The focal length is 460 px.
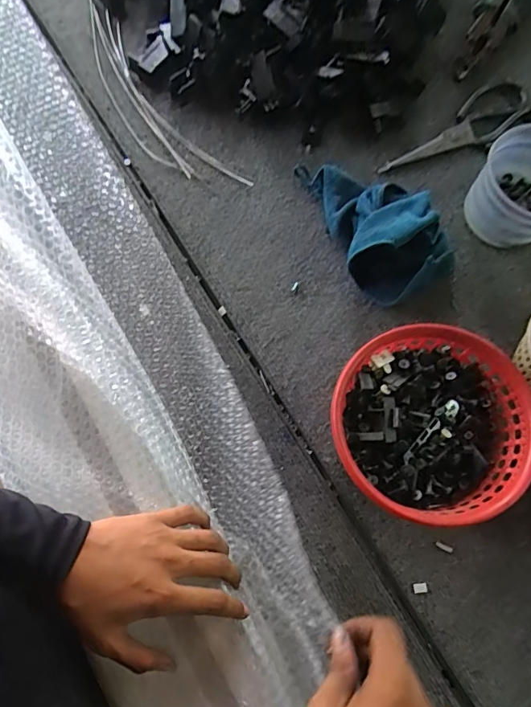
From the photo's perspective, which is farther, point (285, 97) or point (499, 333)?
point (285, 97)

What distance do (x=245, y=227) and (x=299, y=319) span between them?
13.3 cm

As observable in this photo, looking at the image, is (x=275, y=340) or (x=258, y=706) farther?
(x=275, y=340)

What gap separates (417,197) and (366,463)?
0.292 metres

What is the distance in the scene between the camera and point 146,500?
1.351 ft

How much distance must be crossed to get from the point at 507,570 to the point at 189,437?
1.163ft

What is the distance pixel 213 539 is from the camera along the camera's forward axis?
0.390 m

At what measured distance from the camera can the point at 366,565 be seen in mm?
453

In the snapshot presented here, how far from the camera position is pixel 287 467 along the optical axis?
0.483 m

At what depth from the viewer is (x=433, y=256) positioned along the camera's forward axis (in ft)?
1.739

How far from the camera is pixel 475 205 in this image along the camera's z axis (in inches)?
23.93

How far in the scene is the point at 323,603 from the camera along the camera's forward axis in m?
0.368

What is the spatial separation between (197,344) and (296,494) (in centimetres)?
19.6

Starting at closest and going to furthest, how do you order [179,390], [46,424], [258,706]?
[258,706] < [46,424] < [179,390]

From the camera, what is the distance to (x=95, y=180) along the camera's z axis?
574 mm

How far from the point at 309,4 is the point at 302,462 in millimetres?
550

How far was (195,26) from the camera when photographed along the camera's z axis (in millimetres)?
634

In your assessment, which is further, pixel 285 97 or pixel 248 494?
pixel 285 97

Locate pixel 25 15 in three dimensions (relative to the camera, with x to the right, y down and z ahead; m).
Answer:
(-0.314, -0.419, 0.643)

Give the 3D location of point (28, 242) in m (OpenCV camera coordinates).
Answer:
(-0.245, -0.107, 0.470)

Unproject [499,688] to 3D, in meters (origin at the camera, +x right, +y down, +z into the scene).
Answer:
(0.225, 0.329, 0.419)

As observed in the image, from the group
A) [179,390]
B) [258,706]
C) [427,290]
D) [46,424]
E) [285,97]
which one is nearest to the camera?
[258,706]

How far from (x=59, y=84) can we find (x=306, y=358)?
0.469 m
